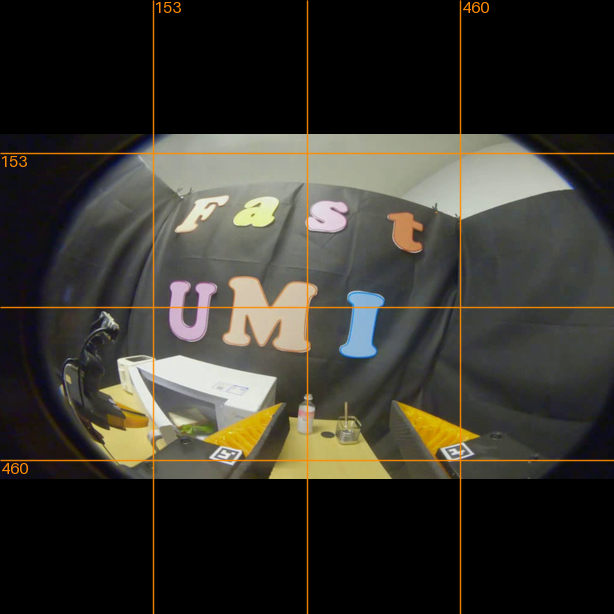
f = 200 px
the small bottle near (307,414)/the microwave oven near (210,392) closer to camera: The microwave oven.
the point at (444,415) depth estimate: 55.5 cm.
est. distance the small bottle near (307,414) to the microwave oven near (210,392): 38.3 cm.
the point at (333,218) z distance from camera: 95.5 cm.
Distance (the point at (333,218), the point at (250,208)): 49.0 cm.
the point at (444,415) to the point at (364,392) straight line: 40.8 cm.
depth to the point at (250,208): 97.7 cm.
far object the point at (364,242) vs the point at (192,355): The point at (364,242).
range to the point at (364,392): 76.2 cm.
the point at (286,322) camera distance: 82.1 cm.
